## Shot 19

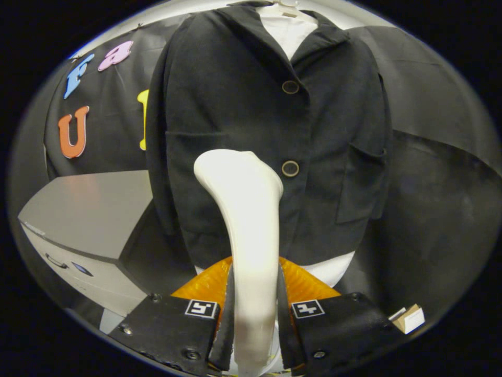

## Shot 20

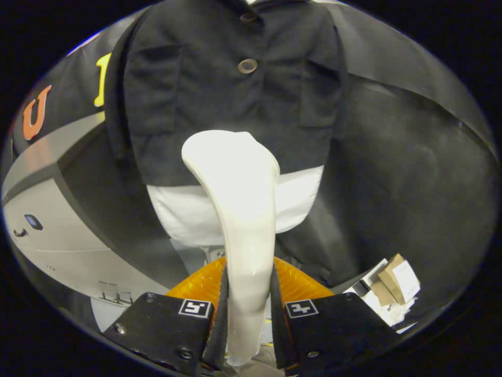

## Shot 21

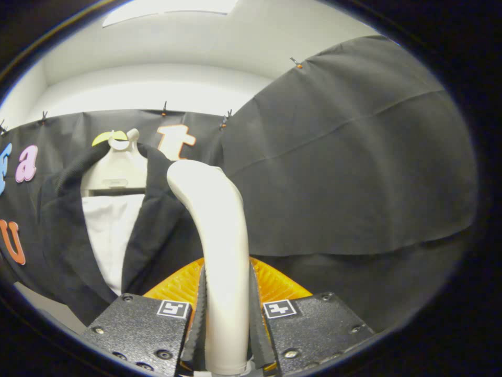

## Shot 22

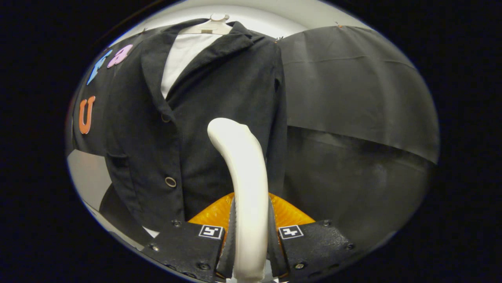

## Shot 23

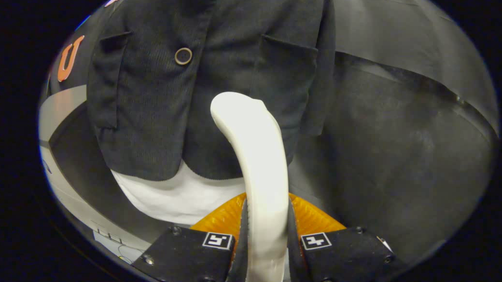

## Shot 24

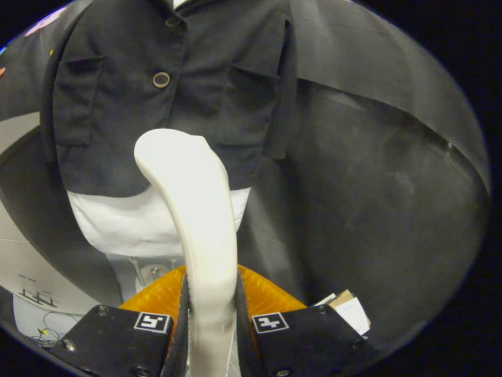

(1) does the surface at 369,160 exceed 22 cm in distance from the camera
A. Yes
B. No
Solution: A
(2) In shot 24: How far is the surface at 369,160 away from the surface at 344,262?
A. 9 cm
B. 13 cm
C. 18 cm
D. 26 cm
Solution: D
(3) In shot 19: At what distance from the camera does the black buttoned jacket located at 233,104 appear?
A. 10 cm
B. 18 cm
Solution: B
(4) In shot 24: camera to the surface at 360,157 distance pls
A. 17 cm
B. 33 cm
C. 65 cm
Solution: B
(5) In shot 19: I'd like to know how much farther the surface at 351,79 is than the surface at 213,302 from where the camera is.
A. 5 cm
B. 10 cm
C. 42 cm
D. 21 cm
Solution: B
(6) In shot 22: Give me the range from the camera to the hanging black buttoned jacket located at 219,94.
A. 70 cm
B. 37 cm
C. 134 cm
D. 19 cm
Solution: D
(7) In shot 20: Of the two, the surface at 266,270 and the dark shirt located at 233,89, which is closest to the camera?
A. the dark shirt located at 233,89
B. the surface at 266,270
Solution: B
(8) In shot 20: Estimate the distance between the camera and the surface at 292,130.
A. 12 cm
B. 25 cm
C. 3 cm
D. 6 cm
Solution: B
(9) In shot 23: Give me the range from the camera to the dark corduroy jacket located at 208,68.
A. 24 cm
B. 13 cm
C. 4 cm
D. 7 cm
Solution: B
